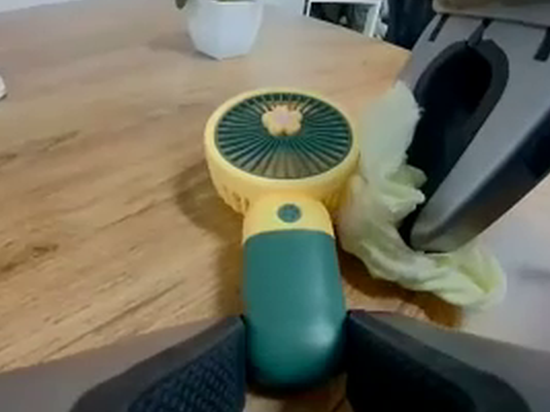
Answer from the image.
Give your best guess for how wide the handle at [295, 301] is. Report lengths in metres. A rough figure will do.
Something like 0.03 metres.
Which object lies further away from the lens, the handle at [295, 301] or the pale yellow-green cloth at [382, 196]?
I think the pale yellow-green cloth.
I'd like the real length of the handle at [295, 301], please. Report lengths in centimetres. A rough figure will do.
7 centimetres end to end.
